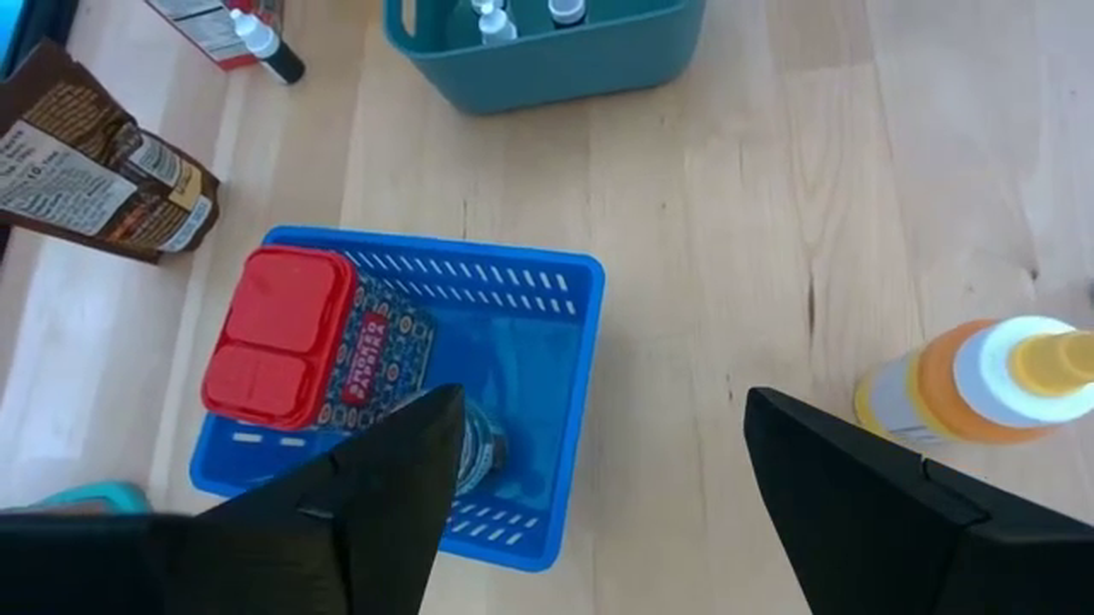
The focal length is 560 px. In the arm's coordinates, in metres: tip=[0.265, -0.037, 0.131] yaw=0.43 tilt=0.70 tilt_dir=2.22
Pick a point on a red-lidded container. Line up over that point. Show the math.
Red-lidded container: pixel (279, 335)
Going straight down, the gripper lands at: (637, 460)
Offset right in the image ≈ -0.120 m
Offset up in the image ≈ 0.038 m
Image right, in the arm's axes = (cos(yaw), sin(yaw)) = (cos(0.43), sin(0.43)) = (0.909, 0.417)
Image up, in the arm's axes = (-sin(yaw), cos(yaw)) = (-0.417, 0.909)
Move = offset right × image right + offset up × image up = -0.120 × (0.909, 0.417) + 0.038 × (-0.417, 0.909) = (-0.125, -0.015) m
New position = tip + move = (0.265, -0.037) + (-0.125, -0.015) = (0.140, -0.052) m
Length of the move = √((-0.125)² + (-0.015)²) = 0.126 m
Lined up before moving (within 0.02 m)? 0.126 ≥ 0.02, so no
